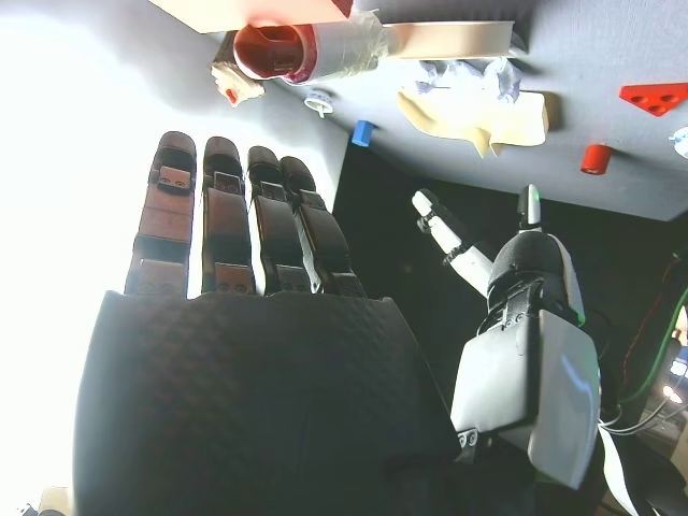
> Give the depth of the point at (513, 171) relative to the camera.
Looks like 62.5 centimetres.
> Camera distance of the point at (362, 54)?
Looks like 21.2 centimetres.
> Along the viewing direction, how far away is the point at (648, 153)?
It's roughly 40.3 centimetres from the lens.
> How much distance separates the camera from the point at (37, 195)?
The camera is 31.9 centimetres from the point at (37, 195).
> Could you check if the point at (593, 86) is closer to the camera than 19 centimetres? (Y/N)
N
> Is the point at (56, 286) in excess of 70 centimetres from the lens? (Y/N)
N
